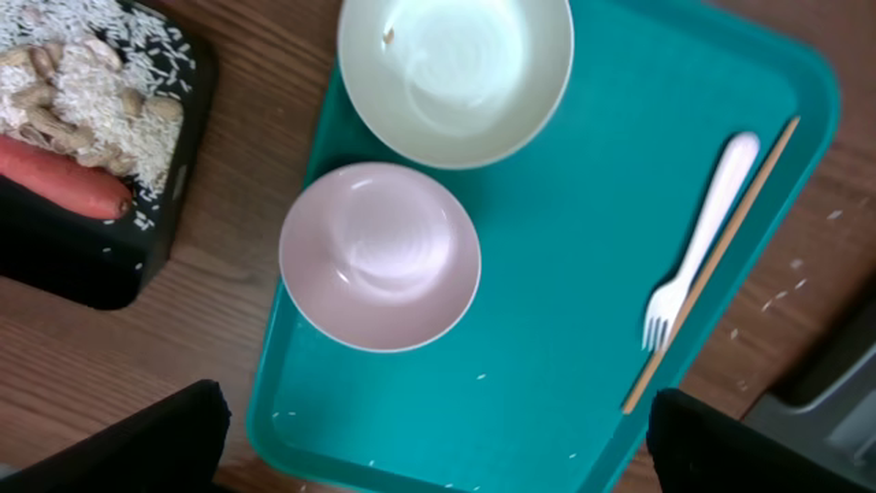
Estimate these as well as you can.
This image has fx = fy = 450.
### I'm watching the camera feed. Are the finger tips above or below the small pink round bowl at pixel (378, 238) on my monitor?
In the photo, the finger tips are below the small pink round bowl at pixel (378, 238).

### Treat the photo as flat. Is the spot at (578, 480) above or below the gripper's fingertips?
In the photo, the spot at (578, 480) is below the gripper's fingertips.

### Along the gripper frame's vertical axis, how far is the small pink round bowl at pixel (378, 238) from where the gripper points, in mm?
Go 57 millimeters down.

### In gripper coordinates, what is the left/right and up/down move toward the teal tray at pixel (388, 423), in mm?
Move the gripper 41 millimeters left and 214 millimeters down.

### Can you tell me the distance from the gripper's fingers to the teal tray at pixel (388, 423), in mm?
It's 289 millimeters.

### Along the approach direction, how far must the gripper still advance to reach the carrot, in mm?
About 186 millimeters along the axis.

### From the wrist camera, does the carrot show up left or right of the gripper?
left

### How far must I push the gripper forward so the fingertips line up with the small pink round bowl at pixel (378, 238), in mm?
205 millimeters.

